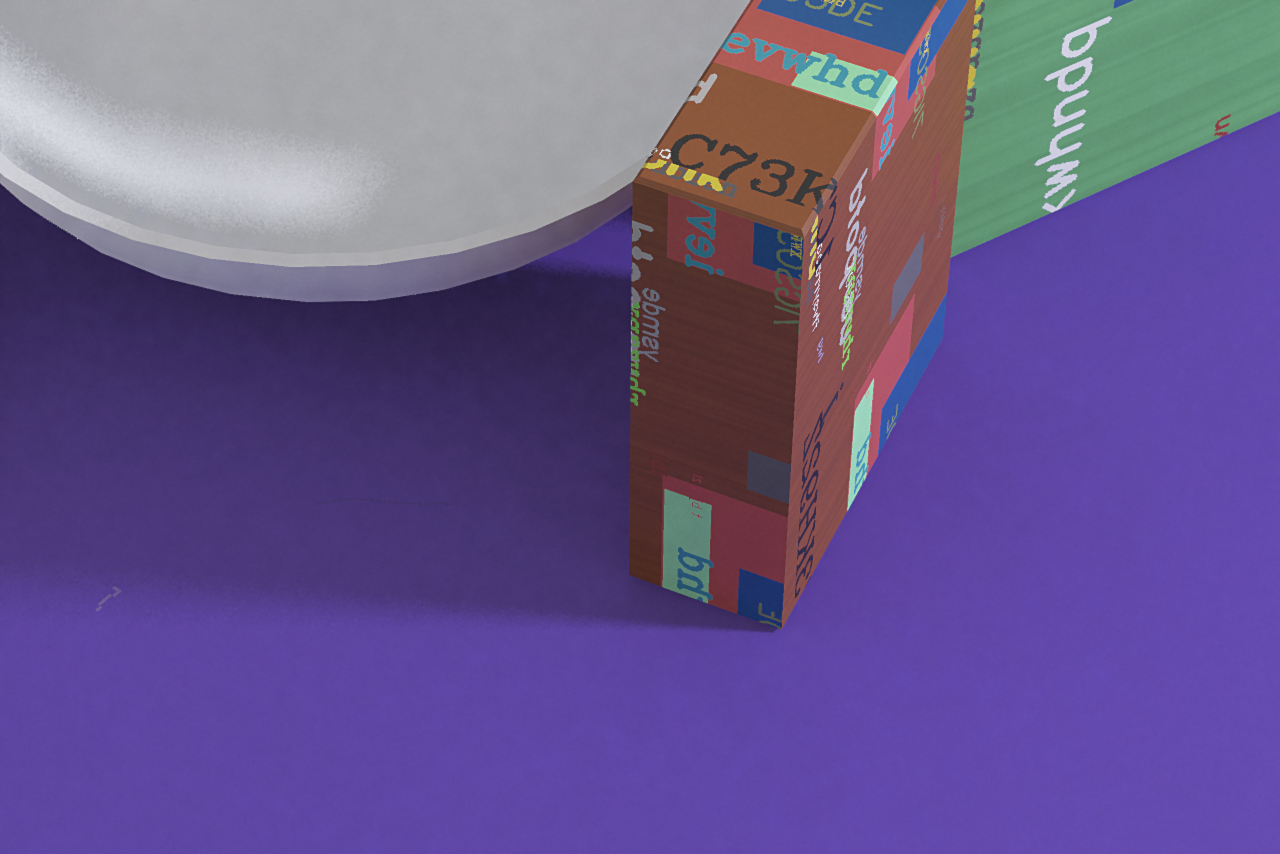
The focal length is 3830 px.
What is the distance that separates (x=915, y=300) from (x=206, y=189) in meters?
0.14

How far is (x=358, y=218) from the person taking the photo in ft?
2.29

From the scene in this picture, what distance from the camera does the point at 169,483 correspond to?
661 millimetres

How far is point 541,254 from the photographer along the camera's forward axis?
66.0 centimetres

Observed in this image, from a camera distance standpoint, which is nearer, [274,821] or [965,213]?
[274,821]

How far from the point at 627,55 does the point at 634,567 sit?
0.12 meters

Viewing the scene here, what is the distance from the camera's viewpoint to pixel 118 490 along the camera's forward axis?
0.66 meters

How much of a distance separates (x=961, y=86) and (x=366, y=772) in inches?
5.88

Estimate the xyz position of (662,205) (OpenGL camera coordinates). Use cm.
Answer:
(0.3, 3.3, -57.8)

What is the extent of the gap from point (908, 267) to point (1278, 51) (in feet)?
0.36

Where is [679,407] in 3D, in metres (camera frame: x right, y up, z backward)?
(0.006, 0.003, -0.610)

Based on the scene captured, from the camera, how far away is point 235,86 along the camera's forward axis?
2.362 feet

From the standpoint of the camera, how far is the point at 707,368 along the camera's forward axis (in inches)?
23.62

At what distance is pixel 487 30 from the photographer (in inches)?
28.76

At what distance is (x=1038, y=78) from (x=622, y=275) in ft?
0.27

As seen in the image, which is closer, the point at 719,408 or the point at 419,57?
the point at 719,408

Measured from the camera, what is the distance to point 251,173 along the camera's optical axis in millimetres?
705

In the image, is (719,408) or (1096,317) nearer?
(719,408)

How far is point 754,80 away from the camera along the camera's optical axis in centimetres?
59.0

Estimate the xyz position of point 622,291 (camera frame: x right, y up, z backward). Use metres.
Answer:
(-0.003, 0.024, -0.692)

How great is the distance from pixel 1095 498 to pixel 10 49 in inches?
8.53
